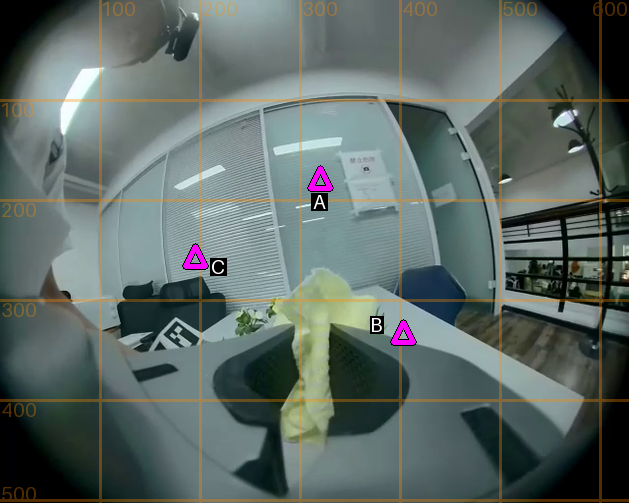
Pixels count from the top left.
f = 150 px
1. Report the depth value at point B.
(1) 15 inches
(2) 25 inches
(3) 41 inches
1
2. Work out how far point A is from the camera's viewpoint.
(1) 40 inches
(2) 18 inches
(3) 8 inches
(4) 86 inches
1
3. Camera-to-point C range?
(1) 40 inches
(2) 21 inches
1
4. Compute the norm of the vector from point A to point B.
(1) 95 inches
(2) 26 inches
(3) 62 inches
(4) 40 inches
4
